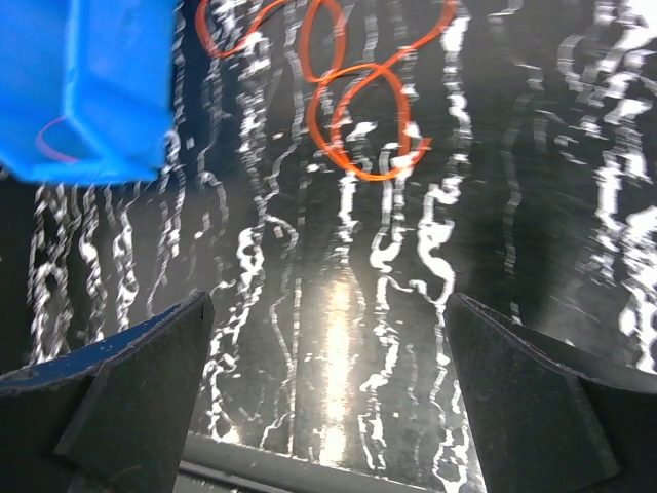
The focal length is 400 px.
The blue bin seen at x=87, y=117 appears at a camera distance of 32.5 cm.
Measured sideways from the fingers, the position of the blue bin is 19.7 cm to the left.
